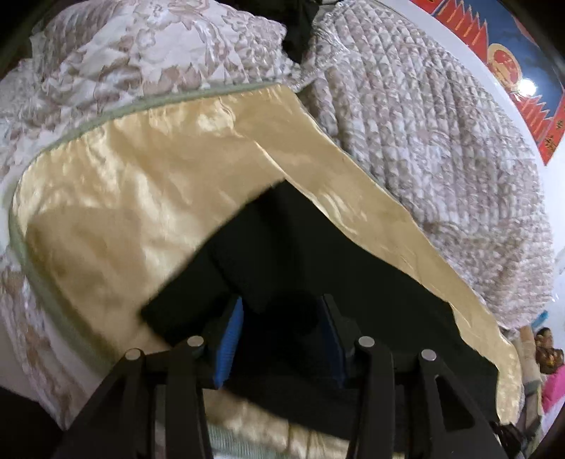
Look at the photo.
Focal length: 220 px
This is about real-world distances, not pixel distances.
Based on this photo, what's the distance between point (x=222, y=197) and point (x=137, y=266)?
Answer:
Roughly 8 cm.
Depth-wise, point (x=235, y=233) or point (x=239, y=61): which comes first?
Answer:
Point (x=235, y=233).
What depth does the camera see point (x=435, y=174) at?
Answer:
Roughly 41 cm.
